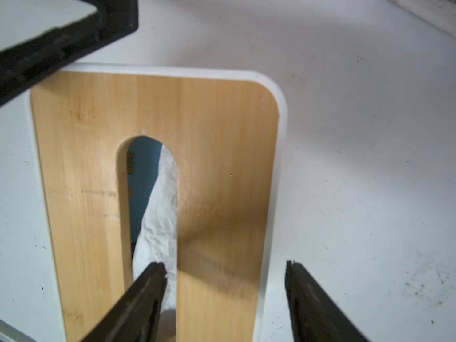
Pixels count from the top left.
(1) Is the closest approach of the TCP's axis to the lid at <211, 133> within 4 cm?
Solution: no
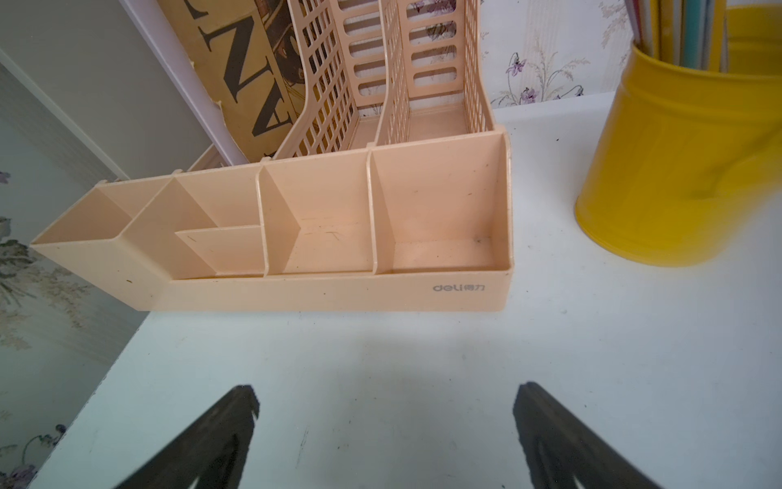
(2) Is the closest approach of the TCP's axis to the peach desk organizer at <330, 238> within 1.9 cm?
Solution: no
